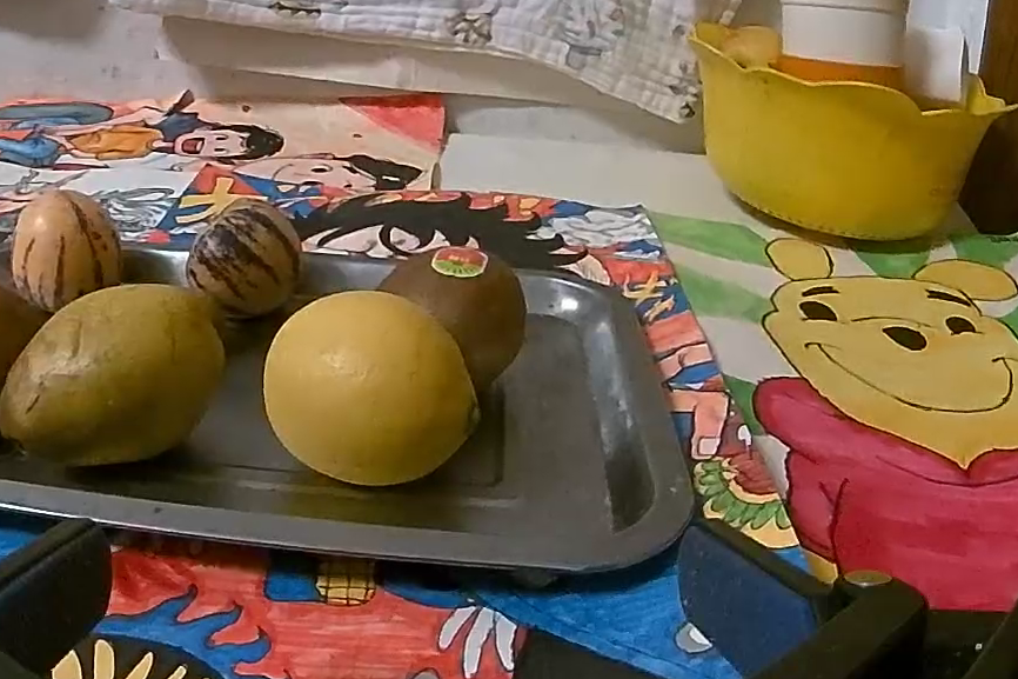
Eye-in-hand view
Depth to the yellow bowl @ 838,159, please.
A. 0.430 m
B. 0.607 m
A
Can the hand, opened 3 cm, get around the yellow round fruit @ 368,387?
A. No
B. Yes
A
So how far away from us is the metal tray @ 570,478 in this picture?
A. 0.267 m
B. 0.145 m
A
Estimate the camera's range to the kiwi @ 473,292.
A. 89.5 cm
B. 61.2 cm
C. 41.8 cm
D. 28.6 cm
D
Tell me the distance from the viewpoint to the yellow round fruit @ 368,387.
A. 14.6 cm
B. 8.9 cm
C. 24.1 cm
C
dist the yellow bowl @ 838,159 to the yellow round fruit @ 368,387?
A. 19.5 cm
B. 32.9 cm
B
